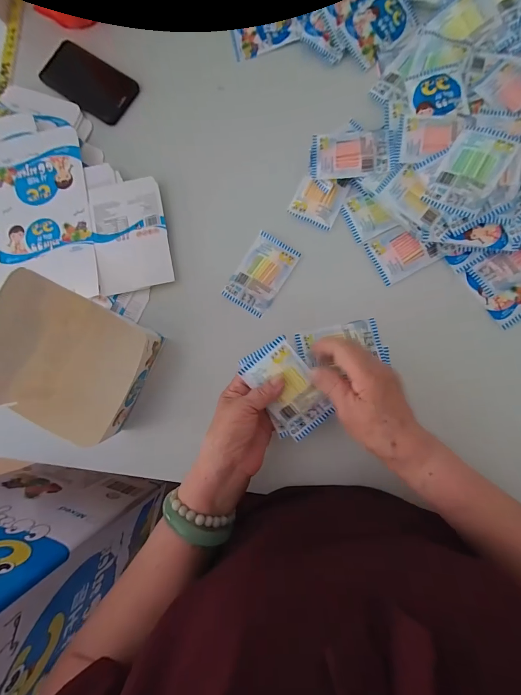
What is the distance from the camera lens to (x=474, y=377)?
1.305 feet

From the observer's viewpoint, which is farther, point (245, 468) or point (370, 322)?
point (370, 322)

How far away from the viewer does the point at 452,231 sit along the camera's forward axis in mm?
369

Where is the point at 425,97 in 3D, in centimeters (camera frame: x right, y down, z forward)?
(20.8, -31.5, 39.1)

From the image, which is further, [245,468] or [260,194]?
[260,194]

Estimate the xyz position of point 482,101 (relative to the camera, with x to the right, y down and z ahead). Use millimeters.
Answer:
(274, -303, 384)

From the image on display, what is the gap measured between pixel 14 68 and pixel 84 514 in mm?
703

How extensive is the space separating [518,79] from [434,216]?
20.4 centimetres

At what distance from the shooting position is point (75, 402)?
1.473ft

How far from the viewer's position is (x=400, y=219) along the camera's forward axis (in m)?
0.395

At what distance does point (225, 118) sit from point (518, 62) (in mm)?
384

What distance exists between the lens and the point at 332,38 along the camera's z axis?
1.399ft

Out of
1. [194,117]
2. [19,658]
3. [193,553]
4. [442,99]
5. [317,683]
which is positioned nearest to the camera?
[317,683]

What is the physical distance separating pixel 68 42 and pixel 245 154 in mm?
345

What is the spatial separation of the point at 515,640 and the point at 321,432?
0.230 metres

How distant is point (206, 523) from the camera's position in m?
0.300

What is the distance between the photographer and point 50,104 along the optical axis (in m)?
0.477

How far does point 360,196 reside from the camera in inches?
16.19

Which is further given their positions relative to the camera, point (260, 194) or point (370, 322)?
point (260, 194)

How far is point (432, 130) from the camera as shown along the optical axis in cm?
38.1

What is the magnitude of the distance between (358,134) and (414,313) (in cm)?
24.6

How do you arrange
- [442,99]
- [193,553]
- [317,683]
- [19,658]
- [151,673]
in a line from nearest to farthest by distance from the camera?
[317,683]
[151,673]
[193,553]
[19,658]
[442,99]

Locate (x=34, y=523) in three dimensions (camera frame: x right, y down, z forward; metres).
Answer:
(-0.297, 0.231, 0.410)
